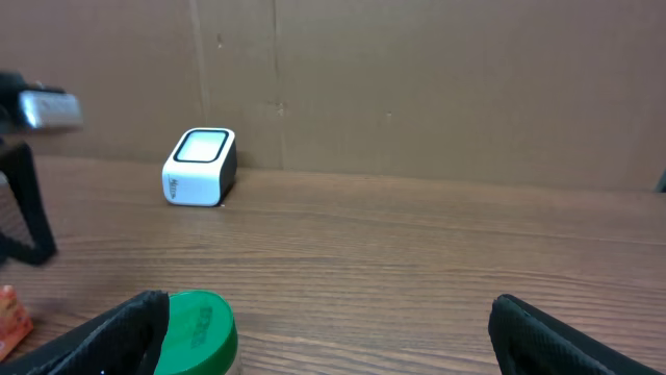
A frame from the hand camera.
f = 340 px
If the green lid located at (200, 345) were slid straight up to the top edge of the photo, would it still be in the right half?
No
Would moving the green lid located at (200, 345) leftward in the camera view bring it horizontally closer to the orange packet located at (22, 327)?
Yes
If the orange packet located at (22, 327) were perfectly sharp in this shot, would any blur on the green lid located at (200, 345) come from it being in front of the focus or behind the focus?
In front of the focus
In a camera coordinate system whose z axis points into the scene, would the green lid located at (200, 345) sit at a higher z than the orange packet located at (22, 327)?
No
